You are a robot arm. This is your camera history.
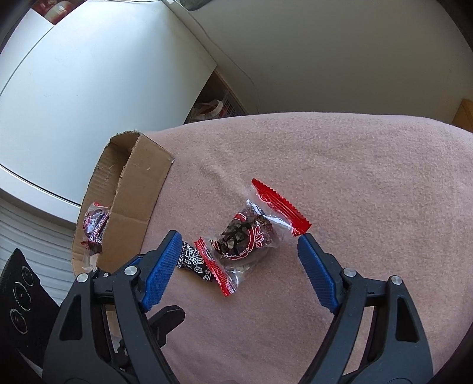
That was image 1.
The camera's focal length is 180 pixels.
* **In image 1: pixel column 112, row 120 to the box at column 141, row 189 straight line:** 26.7 centimeters
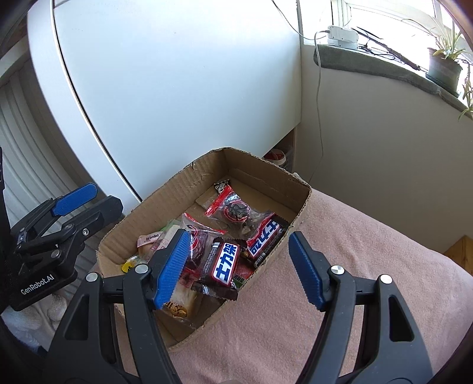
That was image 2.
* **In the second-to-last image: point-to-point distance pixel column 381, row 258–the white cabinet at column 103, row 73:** 54.6 centimeters
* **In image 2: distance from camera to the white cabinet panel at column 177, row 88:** 25.3 centimeters
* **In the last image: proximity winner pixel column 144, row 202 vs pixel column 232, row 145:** pixel column 144, row 202
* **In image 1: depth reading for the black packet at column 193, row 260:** 15.1 centimeters
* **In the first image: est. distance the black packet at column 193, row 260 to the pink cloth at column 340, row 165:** 14.9 centimeters
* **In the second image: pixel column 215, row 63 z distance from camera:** 28.0 centimeters
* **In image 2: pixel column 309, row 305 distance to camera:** 16.3 centimeters
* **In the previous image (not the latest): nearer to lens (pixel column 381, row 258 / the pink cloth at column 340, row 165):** pixel column 381, row 258
